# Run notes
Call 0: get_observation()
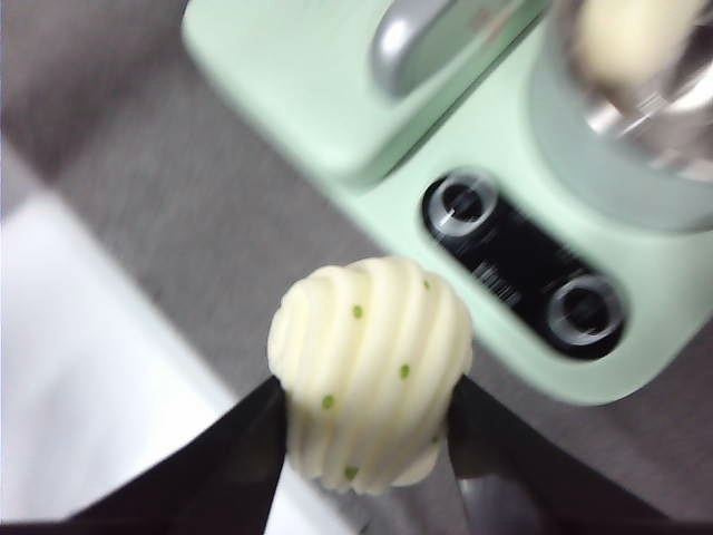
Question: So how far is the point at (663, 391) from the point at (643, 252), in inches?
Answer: 3.9 inches.

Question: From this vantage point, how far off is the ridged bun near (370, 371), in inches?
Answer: 4.3 inches.

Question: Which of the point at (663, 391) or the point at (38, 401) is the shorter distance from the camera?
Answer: The point at (663, 391).

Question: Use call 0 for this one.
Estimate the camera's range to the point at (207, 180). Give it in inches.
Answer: 15.2 inches.

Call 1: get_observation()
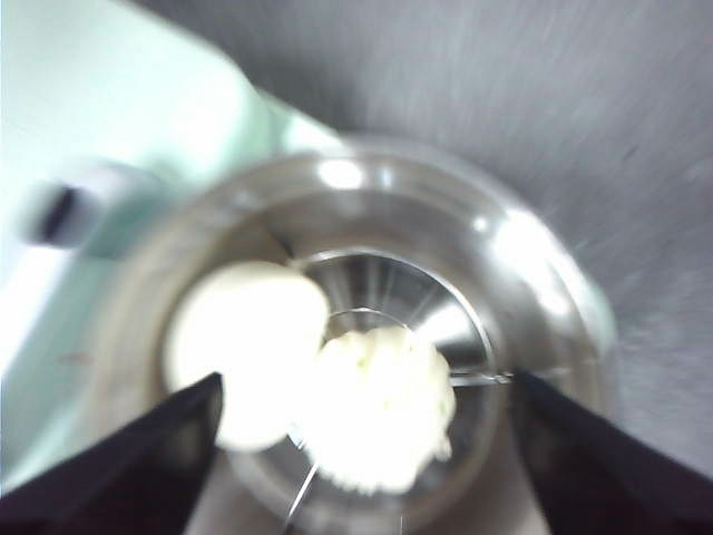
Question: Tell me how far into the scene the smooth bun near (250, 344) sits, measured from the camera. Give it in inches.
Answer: 6.2 inches.

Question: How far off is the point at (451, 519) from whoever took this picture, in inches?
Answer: 7.1 inches.

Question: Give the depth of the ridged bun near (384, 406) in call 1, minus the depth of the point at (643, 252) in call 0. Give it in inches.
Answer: -4.3 inches.

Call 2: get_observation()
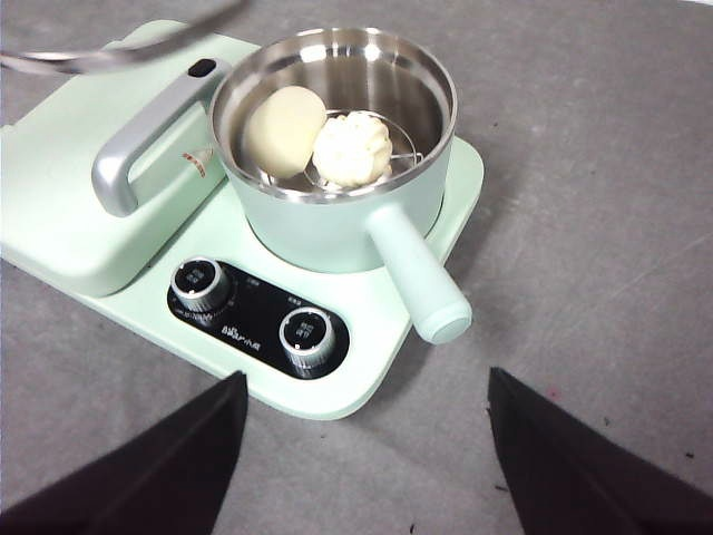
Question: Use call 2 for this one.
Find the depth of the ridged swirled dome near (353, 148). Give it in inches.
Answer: 13.1 inches.

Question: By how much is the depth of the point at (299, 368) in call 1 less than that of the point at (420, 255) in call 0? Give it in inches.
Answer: 5.1 inches.

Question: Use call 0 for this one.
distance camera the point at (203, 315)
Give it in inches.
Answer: 14.4 inches.

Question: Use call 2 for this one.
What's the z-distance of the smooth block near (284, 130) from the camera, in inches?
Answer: 13.2 inches.

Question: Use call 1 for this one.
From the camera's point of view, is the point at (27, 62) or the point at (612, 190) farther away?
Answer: The point at (612, 190).

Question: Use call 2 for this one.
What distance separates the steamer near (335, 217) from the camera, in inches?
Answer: 11.6 inches.

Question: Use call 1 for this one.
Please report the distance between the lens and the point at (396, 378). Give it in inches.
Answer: 6.4 inches.

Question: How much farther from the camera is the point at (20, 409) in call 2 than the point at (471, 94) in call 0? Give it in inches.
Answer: 2.4 inches.

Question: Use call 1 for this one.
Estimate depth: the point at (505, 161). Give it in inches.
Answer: 11.4 inches.

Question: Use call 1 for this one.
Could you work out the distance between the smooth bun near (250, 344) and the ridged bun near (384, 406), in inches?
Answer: 1.9 inches.

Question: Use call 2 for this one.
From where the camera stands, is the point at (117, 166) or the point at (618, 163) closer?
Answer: The point at (117, 166).

